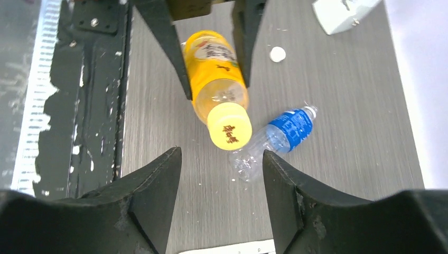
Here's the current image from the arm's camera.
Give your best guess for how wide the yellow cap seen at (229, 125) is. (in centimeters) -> ~2.9 centimeters
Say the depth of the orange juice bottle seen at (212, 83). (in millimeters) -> ~187 millimeters
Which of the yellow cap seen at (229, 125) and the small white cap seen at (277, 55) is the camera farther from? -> The small white cap
